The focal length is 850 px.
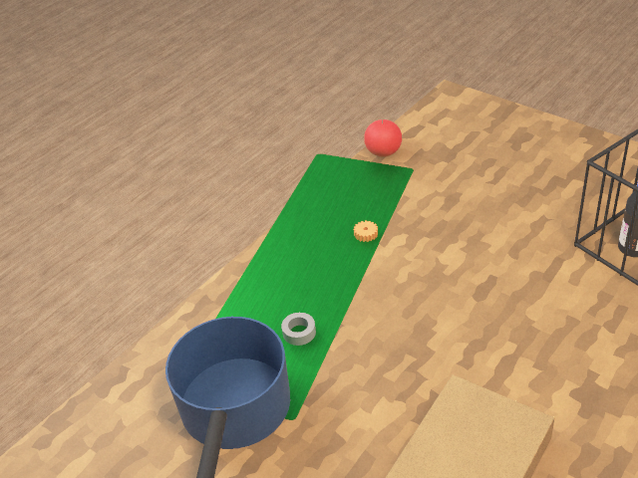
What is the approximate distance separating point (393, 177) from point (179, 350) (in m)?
0.588

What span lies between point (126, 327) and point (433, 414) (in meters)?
1.566

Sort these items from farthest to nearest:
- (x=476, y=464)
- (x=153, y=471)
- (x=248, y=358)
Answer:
(x=248, y=358) > (x=153, y=471) > (x=476, y=464)

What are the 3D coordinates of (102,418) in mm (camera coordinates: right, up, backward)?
(-322, -267, -1268)

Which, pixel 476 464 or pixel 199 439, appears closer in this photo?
pixel 476 464

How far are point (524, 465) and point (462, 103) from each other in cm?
91.3

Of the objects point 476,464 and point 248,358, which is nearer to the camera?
point 476,464

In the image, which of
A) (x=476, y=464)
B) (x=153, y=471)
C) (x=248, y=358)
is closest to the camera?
(x=476, y=464)

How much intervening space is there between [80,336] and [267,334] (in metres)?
1.436

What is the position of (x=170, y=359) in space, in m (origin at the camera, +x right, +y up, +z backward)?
(-0.212, -0.174, -1.224)

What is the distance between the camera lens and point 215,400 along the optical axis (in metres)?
1.269

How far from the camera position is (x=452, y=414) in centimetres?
116.0

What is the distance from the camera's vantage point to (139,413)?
126.9 cm

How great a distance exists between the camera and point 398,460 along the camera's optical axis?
111.4 centimetres

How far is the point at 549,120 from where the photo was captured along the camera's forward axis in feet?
5.659

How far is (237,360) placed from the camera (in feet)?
4.340

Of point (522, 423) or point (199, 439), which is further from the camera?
point (199, 439)

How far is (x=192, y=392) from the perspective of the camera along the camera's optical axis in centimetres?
128.4

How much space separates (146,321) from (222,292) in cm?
118.1

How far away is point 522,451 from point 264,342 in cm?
40.4

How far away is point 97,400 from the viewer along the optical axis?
1.294 meters

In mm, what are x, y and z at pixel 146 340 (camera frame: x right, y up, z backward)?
(-279, -163, -1378)

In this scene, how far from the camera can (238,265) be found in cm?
148.9
